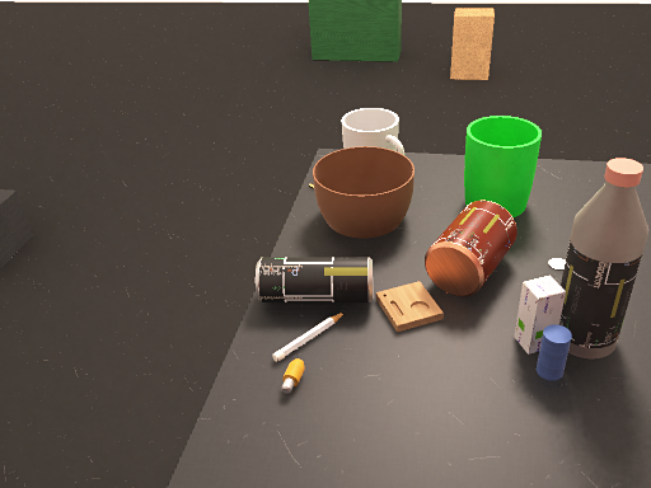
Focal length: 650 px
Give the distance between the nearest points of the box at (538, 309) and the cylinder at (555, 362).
0.014m
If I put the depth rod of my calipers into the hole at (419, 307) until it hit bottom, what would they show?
0.004m
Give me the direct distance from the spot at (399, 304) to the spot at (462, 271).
0.080m
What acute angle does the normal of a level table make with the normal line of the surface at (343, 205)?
88 degrees
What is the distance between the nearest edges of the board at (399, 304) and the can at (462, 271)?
0.012m
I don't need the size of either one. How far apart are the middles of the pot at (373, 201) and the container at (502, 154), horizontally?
0.188m
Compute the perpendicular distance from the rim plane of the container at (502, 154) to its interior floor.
0.106m
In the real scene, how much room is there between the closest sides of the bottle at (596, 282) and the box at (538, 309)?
0.005m
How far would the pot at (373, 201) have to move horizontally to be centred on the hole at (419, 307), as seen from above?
0.214m
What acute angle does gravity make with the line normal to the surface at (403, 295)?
0 degrees
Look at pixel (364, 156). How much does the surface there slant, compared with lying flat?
88 degrees
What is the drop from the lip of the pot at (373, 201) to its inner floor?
0.070m
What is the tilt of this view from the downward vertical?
55 degrees
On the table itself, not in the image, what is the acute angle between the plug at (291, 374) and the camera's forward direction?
20 degrees
